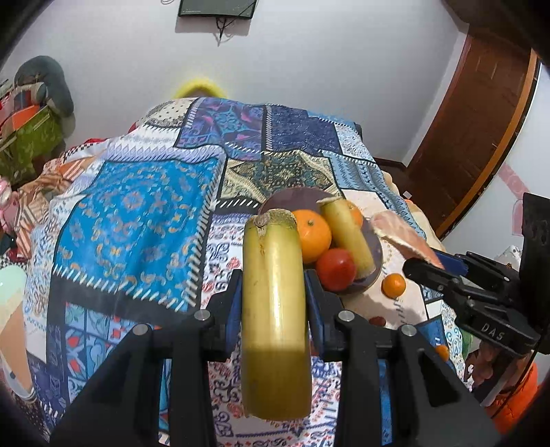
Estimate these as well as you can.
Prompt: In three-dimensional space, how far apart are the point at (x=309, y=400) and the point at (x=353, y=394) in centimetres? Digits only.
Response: 5.2

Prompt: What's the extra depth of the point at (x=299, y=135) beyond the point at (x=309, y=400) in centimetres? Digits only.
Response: 42.7

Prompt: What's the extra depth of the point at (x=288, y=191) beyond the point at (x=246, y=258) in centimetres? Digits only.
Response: 23.2

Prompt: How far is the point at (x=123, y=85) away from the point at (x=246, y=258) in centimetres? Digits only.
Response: 137.4

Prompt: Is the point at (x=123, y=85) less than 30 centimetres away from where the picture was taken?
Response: no

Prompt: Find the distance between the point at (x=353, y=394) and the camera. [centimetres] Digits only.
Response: 4.0

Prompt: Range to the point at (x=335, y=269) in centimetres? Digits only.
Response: 22.1

